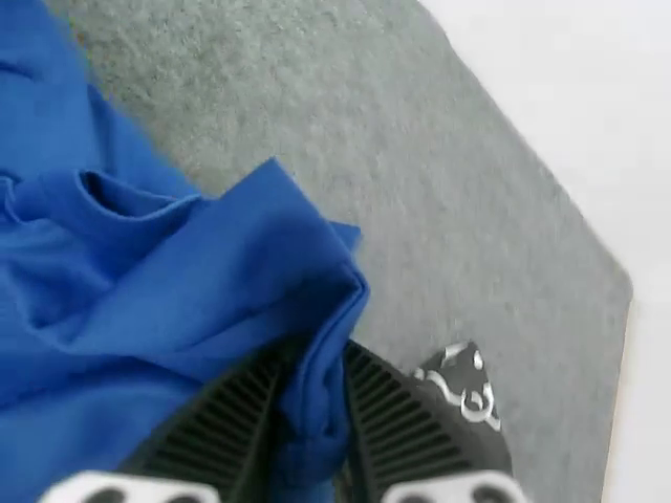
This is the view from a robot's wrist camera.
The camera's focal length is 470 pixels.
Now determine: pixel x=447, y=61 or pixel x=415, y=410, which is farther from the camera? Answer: Pixel x=447, y=61
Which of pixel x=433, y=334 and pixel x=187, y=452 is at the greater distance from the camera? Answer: Pixel x=433, y=334
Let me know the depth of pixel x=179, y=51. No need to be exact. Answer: ~27 centimeters
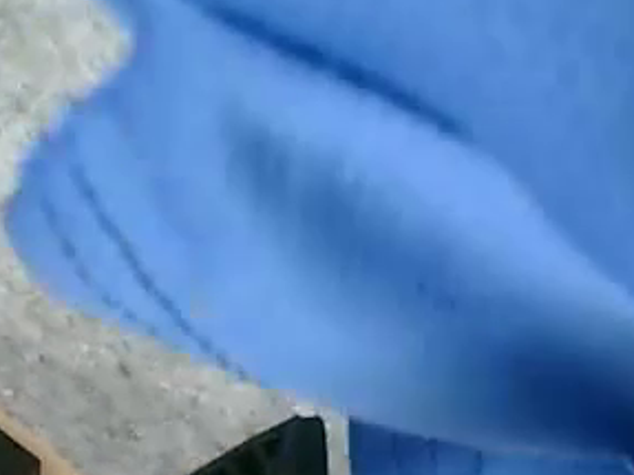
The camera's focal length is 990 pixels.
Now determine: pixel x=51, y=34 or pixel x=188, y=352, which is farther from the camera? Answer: Pixel x=188, y=352
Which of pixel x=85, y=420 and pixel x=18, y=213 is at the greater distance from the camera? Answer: Pixel x=85, y=420
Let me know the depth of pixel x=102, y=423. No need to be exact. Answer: ~16 centimeters
